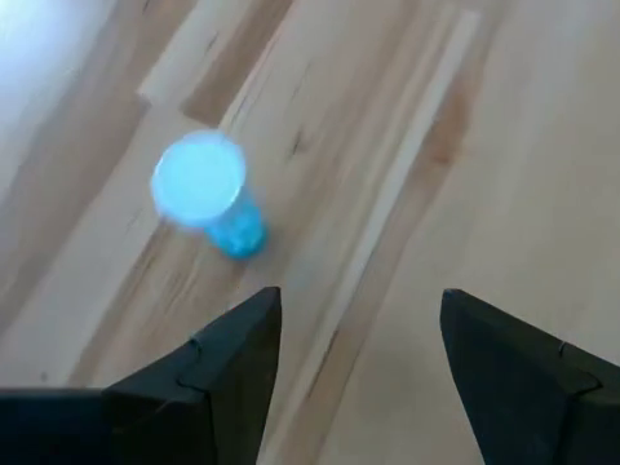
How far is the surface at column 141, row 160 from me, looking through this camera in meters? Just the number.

0.193

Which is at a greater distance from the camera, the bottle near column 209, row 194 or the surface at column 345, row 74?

surface at column 345, row 74

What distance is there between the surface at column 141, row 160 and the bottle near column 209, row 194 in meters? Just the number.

0.087

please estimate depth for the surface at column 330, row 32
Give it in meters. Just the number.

0.208

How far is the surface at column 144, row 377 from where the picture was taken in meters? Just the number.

0.063

